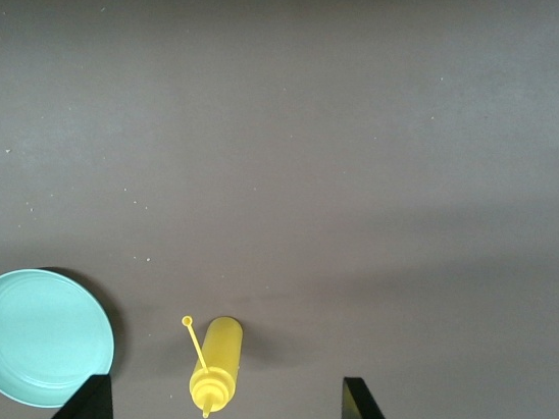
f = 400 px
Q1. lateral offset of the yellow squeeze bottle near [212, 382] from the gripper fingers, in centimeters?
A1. 3.2 centimeters to the left

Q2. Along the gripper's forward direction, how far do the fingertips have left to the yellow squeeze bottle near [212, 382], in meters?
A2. 0.215 meters

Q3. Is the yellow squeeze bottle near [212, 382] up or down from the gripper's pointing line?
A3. down

